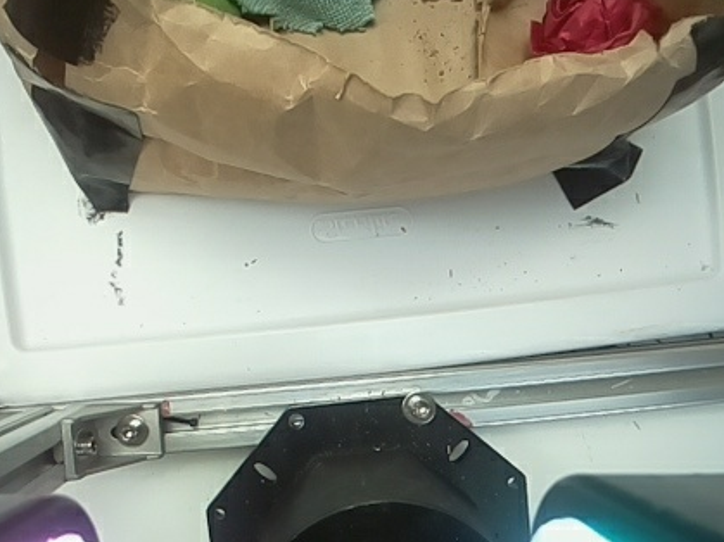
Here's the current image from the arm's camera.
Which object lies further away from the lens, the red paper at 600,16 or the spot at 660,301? Between the red paper at 600,16 and the spot at 660,301, the more distant from the lens is the spot at 660,301.
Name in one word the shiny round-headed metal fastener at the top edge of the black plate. Screw
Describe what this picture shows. A wrist camera looks down at a brown paper container taped with black tape to a white plastic surface, with green and red items inside it and a metal rail and black mounting plate in the foreground.
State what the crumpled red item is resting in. A brown paper container
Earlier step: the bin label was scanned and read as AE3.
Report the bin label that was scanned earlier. AE3
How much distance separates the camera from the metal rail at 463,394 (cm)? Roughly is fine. Relative to the camera, the metal rail at 463,394 sits at a depth of 31 cm.
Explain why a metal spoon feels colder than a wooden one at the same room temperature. Metal conducts heat away from your hand faster than wood does.
